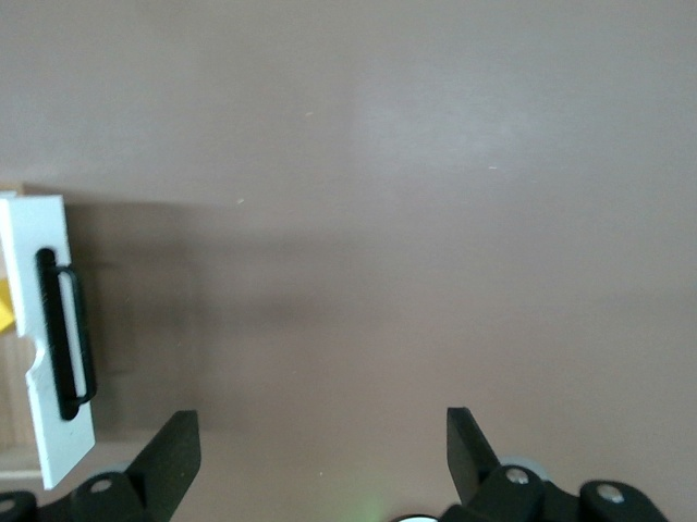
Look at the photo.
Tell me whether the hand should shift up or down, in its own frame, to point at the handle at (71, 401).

down

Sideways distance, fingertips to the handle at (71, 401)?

left 30.3 centimeters

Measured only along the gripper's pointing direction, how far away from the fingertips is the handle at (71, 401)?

29.7 centimeters

